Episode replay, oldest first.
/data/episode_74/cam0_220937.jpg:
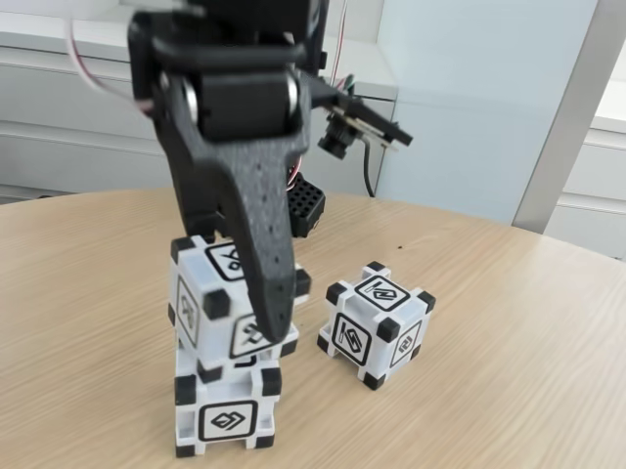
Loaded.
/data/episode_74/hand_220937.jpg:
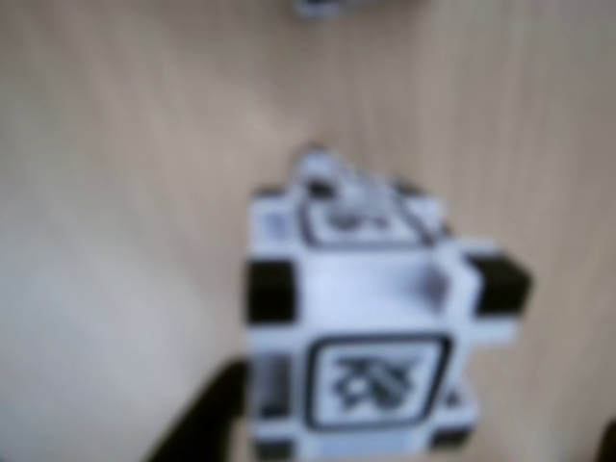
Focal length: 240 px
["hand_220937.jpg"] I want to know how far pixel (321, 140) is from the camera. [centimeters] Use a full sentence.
From the look of it, pixel (321, 140) is 11.7 cm from the camera.
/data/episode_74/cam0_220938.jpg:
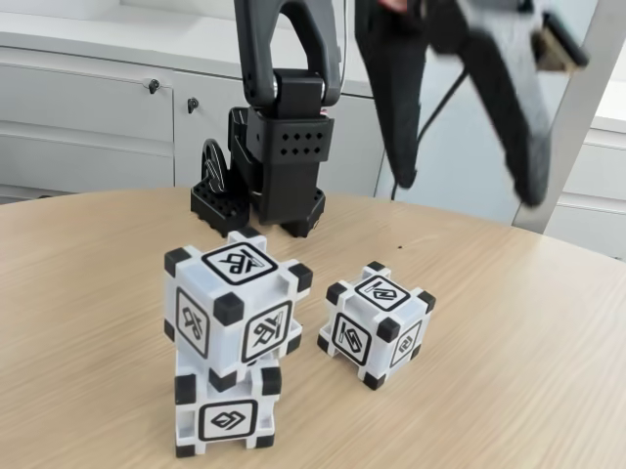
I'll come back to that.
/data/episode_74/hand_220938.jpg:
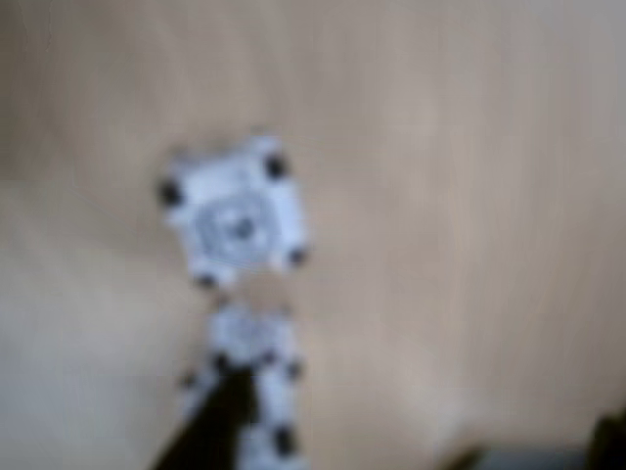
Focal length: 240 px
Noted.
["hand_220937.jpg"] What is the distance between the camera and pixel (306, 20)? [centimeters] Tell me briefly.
The scene depth at pixel (306, 20) is 9.7 cm.
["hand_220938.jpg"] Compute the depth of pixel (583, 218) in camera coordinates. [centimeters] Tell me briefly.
In camera coordinates, pixel (583, 218) has a depth of 13.9 cm.
